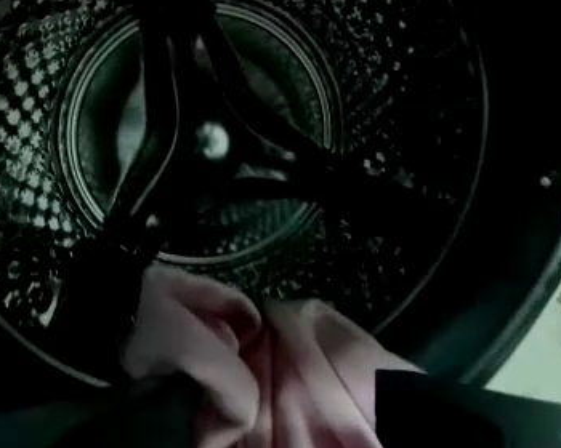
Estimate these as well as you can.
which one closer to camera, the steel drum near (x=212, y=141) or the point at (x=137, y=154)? the point at (x=137, y=154)
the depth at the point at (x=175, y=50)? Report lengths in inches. 13.4in
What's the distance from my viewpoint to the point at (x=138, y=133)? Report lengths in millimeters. 357mm
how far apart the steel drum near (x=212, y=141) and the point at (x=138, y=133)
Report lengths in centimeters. 13.4cm
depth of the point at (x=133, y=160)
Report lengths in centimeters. 37.1cm
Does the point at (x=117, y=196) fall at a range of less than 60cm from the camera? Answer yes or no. yes
